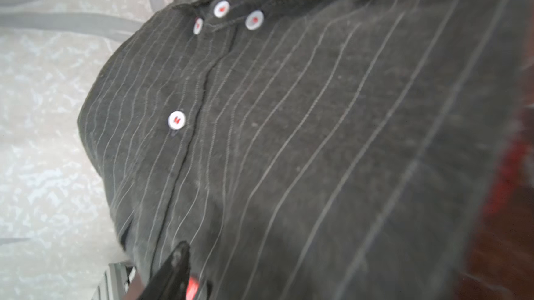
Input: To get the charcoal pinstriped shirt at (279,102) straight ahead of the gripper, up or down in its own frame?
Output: up
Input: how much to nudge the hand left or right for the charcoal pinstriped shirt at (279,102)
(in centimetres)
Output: 1.9 cm right
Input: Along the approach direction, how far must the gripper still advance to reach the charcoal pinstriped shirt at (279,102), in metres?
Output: 0.027 m
